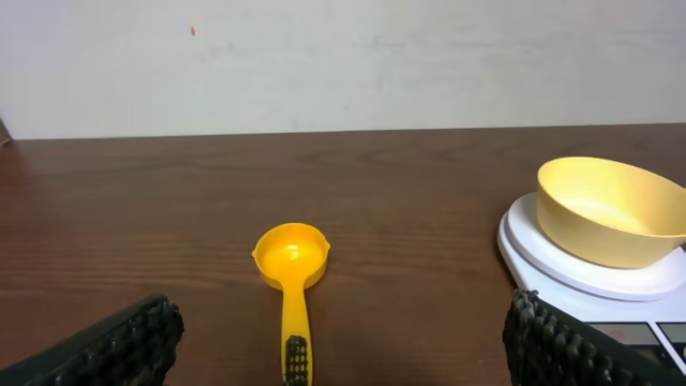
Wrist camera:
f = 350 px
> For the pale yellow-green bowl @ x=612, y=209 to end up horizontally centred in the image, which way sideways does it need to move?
left
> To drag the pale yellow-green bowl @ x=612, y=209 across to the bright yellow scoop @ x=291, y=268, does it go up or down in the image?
down
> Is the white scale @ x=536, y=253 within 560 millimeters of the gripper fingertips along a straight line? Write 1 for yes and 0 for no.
1
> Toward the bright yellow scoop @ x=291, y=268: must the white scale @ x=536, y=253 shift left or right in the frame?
left
